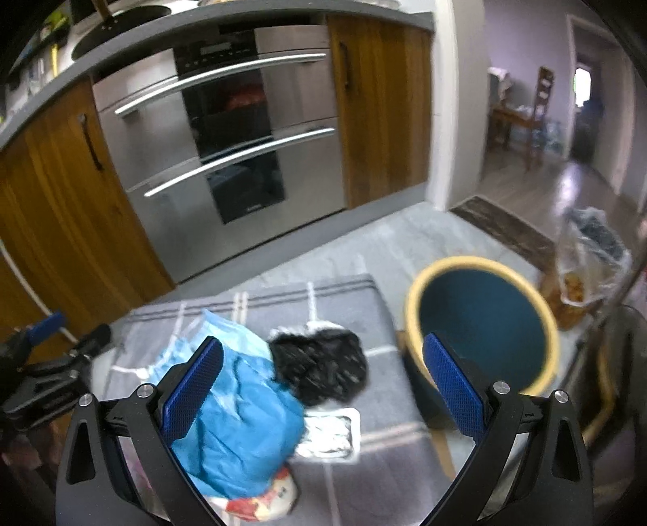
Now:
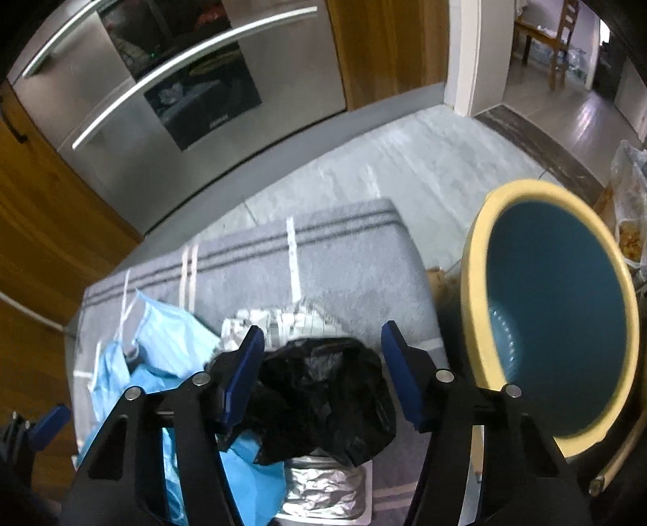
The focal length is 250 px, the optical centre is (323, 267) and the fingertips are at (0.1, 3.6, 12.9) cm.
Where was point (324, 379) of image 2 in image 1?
[331, 352]
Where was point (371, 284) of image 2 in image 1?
[356, 317]
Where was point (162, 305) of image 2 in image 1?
[225, 321]
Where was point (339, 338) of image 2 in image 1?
[341, 329]
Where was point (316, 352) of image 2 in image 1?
[328, 335]
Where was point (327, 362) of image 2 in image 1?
[333, 344]
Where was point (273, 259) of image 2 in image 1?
[299, 303]
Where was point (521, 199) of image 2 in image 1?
[449, 268]
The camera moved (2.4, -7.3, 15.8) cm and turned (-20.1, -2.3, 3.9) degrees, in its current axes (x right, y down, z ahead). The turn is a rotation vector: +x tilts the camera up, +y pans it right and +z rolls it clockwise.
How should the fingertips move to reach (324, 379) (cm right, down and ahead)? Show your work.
In image 1: (331, 352)
Lens distortion: small
With the camera's turn undone = (331, 352) rotated by (20.1, 2.3, -3.9) degrees = (343, 260)
Shift in y = 260 - 379 = -119 px
Pixels from centre = 260 - 267 = -7 px
Depth = (focal length * move down - pixels from centre * move ahead) / shift = (250 * (-7.3) - (-7) * 15.8) / (-119) = (-1825 - (-110.6)) / (-119) = -1714.4 / (-119) = 14.4 cm
Right of the camera ~ 0.1 cm
Down from the camera ~ 6.9 cm
From the fingertips = (right, down, depth) - fingertips = (0.1, 6.9, 14.4) - (0.1, 3.6, 12.9) = (0.0, 3.3, 1.5) cm
If I closed now, would that point be between the fingertips? no
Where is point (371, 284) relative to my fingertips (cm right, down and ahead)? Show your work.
In image 1: (356, 317)
Lens distortion: small
With the camera's turn undone = (356, 317) rotated by (20.1, 2.3, -3.9) degrees = (366, 226)
Shift in y = 226 - 284 = -58 px
Pixels from centre = 226 - 267 = -41 px
Depth = (focal length * move down - pixels from centre * move ahead) / shift = (250 * (-7.3) - (-41) * 15.8) / (-58) = (-1825 - (-647.8)) / (-58) = -1177.2 / (-58) = 20.3 cm
Right of the camera = (x - centre x) * depth / focal length = (371 - 323) * 20.3 / 250 = 3.9 cm
Down from the camera = (y - centre y) * depth / focal length = (284 - 267) * 20.3 / 250 = 1.4 cm
From the fingertips = (right, down, depth) - fingertips = (3.9, 1.4, 20.3) - (0.1, 3.6, 12.9) = (3.8, -2.2, 7.4) cm
If I closed now, would that point be between the fingertips? no
